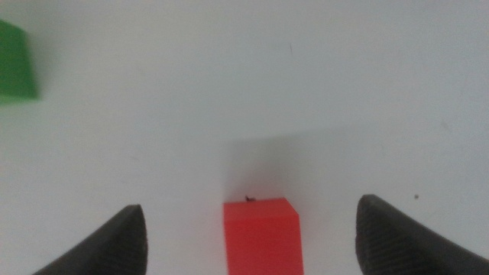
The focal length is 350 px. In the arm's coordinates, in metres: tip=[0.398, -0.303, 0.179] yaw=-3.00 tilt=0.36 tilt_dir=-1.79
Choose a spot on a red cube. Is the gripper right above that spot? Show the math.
Red cube: pixel (262, 228)
Spot straight below the gripper: (228, 177)
Error right in the picture ~ 0.016 m
Error up in the picture ~ -0.027 m
Picture right, in the arm's axes = (cos(yaw), sin(yaw)) = (cos(-3.00), sin(-3.00)) = (-0.990, -0.141)
Picture up, in the arm's axes = (-sin(yaw), cos(yaw)) = (0.141, -0.990)
Move = error right * picture right + error up * picture up = 0.016 * (-0.990, -0.141) + (-0.027) * (0.141, -0.990) = (-0.020, 0.024) m
New position = tip + move = (0.398, -0.303) + (-0.020, 0.024) = (0.378, -0.279) m
Distance to move = sqrt((-0.020)**2 + 0.024**2) = 0.031 m
Lined up (within 0.02 m)? 0.031 >= 0.02, so no
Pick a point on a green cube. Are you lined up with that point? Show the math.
Green cube: pixel (17, 85)
Spot straight below the gripper: (228, 177)
Error right in the picture ~ -0.133 m
Error up in the picture ~ 0.067 m
Picture right, in the arm's axes = (cos(yaw), sin(yaw)) = (cos(-3.00), sin(-3.00)) = (-0.990, -0.141)
Picture up, in the arm's axes = (-sin(yaw), cos(yaw)) = (0.141, -0.990)
Move = error right * picture right + error up * picture up = -0.133 * (-0.990, -0.141) + 0.067 * (0.141, -0.990) = (0.141, -0.048) m
New position = tip + move = (0.398, -0.303) + (0.141, -0.048) = (0.539, -0.351) m
Distance to move = sqrt(0.141**2 + (-0.048)**2) = 0.149 m
Lined up (within 0.02 m)? 0.149 >= 0.02, so no
